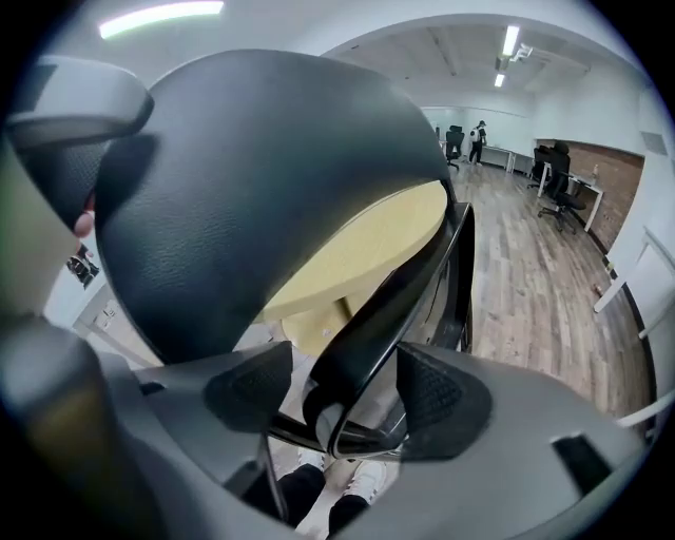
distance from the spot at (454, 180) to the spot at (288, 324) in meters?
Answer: 3.906 m.
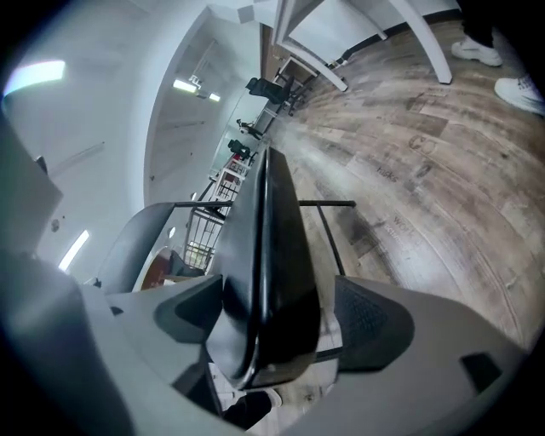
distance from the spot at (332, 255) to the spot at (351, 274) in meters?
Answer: 0.119 m.
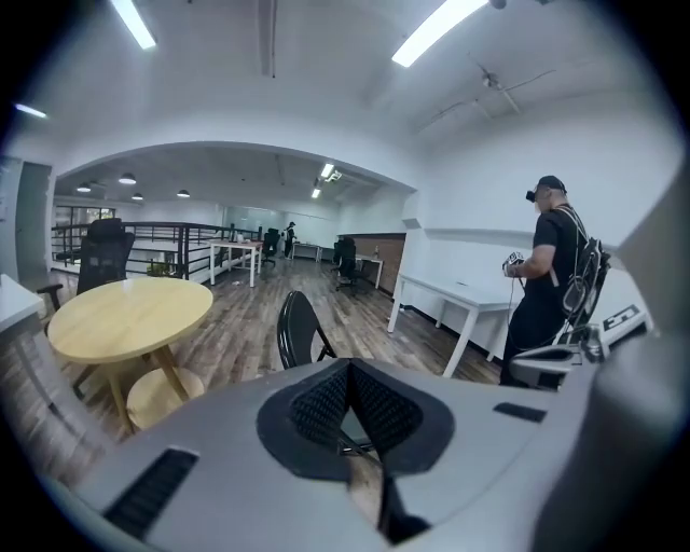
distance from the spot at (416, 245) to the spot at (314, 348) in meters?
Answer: 2.485 m.
